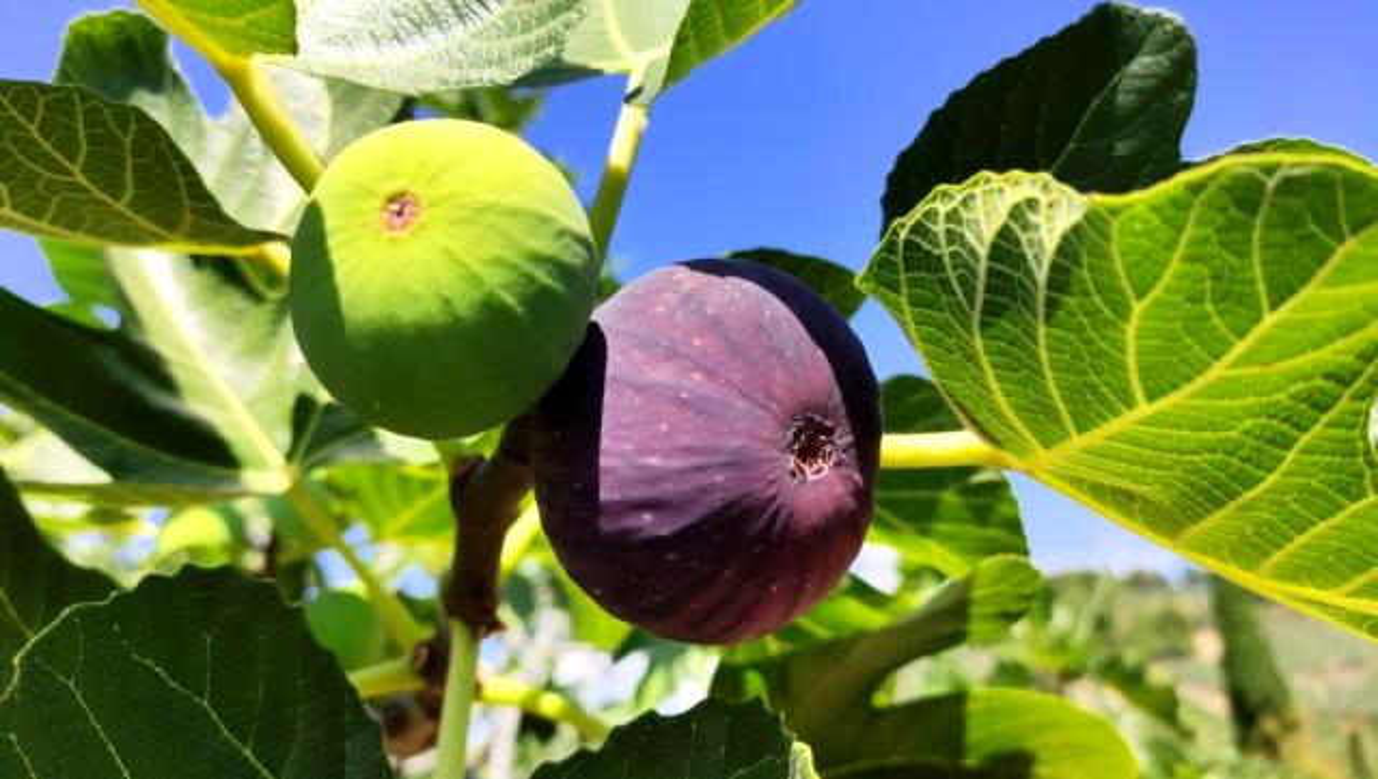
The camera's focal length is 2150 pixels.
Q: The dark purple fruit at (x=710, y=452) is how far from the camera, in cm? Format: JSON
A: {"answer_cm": 28.6}
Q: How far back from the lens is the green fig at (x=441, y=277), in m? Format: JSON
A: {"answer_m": 0.276}
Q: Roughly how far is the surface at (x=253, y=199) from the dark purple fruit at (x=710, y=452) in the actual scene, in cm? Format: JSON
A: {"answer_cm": 16.6}
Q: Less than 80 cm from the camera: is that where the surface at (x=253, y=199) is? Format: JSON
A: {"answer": true}
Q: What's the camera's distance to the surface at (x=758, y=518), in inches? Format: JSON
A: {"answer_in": 11.3}
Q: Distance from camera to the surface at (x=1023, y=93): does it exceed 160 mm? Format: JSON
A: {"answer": true}
